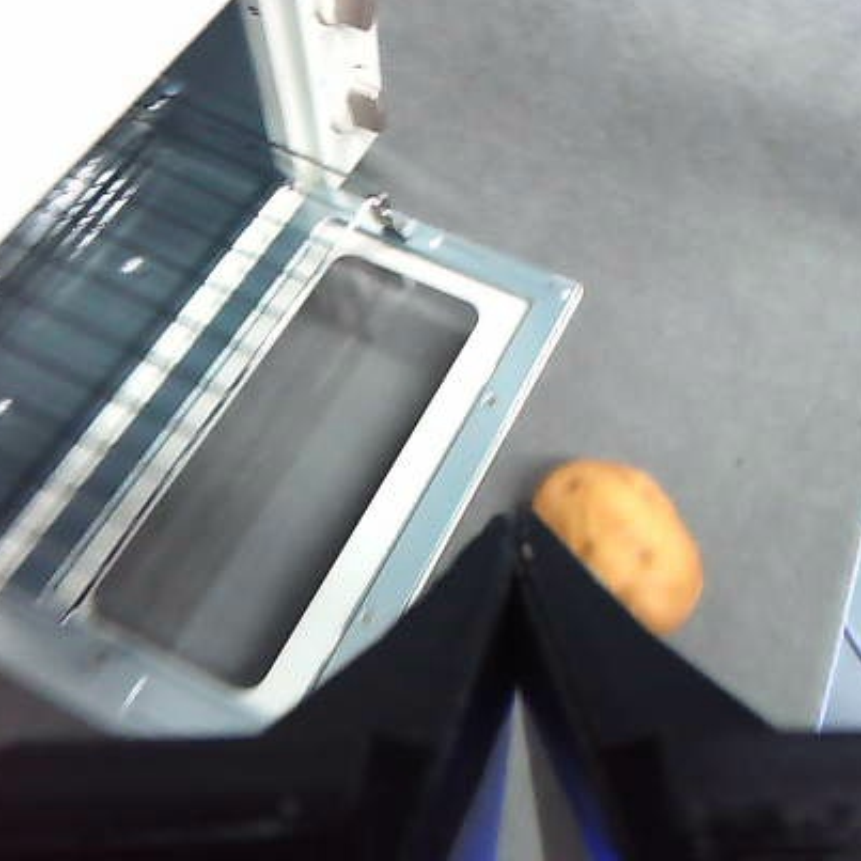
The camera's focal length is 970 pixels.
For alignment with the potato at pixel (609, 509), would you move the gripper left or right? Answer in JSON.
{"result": "right"}

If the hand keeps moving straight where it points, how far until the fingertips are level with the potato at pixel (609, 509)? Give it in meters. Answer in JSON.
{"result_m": 0.292}

